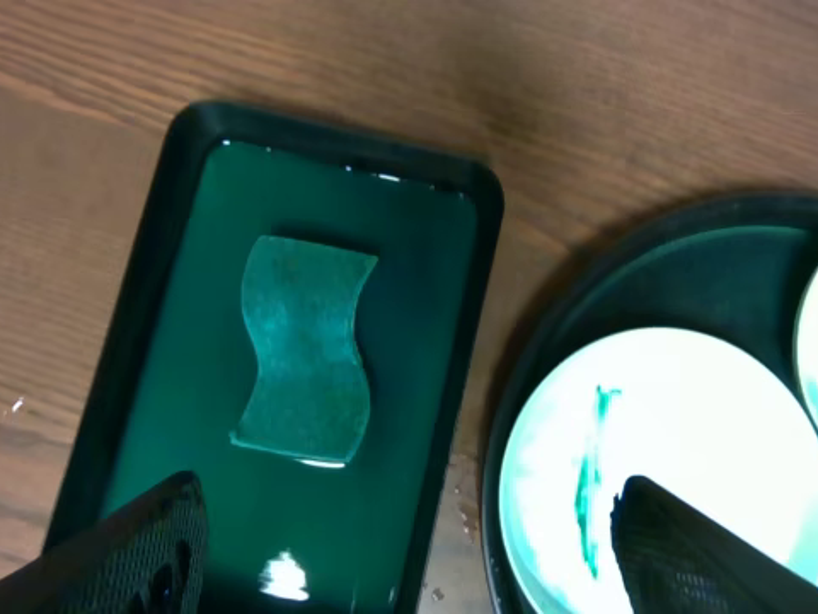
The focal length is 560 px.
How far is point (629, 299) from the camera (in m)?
0.33
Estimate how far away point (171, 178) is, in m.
0.31
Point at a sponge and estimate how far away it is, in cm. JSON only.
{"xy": [304, 348], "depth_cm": 29.2}
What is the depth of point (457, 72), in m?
0.35
